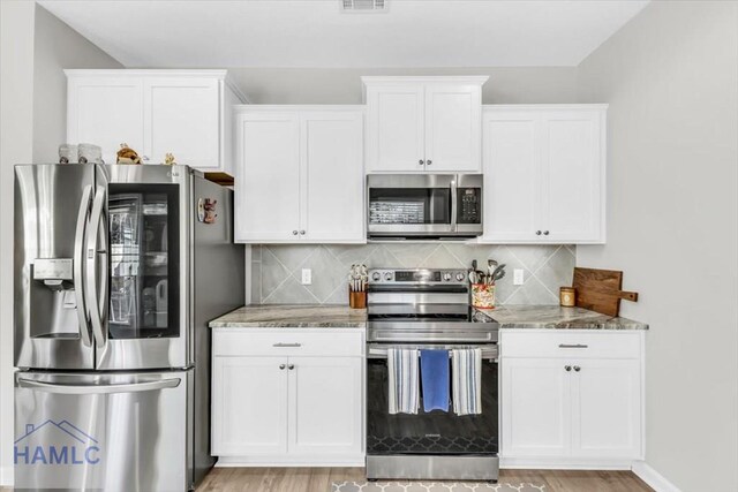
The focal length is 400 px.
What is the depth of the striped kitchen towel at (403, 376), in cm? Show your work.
Opposite edges: (403, 348), (403, 413)
Actual size ≈ 37.7 cm
Apparent size = 413 - 348 = 65 px
Distance from the camera = focal length * actual size / apparent size = 400 * 37.7 / 65 = 232.0 cm
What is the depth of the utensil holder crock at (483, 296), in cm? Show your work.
Opposite edges: (483, 283), (483, 309)
Actual size ≈ 18.7 cm
Apparent size = 309 - 283 = 26 px
Distance from the camera = focal length * actual size / apparent size = 400 * 18.7 / 26 = 287.7 cm
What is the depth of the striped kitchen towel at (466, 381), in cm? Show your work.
Opposite edges: (466, 347), (468, 415)
Actual size ≈ 39.0 cm
Apparent size = sqrt((468 - 466)^2 + (415 - 347)^2) = 68 px
Distance from the camera = focal length * actual size / apparent size = 400 * 39.0 / 68 = 229.4 cm
